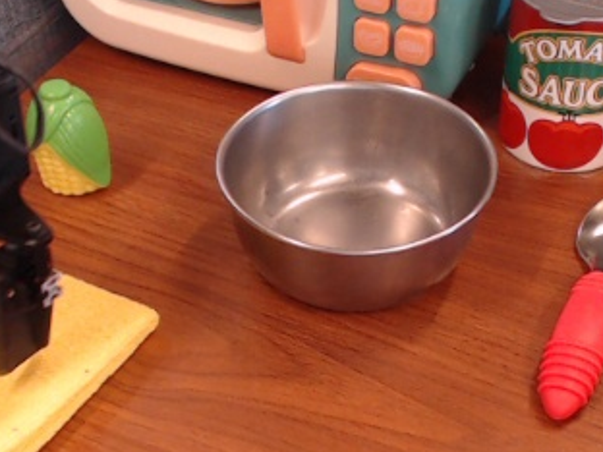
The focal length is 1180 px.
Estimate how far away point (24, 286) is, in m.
0.43
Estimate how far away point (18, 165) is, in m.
0.45
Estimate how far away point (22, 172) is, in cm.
44.9
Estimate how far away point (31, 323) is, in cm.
45.8
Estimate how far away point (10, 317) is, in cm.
43.1
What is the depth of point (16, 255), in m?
0.42
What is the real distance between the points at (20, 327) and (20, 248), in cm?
3.7
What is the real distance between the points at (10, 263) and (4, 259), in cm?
0.3
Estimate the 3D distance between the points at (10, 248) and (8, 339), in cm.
3.5
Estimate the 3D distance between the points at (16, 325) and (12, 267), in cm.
3.3
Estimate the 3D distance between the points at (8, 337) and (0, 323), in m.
0.007
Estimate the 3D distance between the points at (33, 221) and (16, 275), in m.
0.02
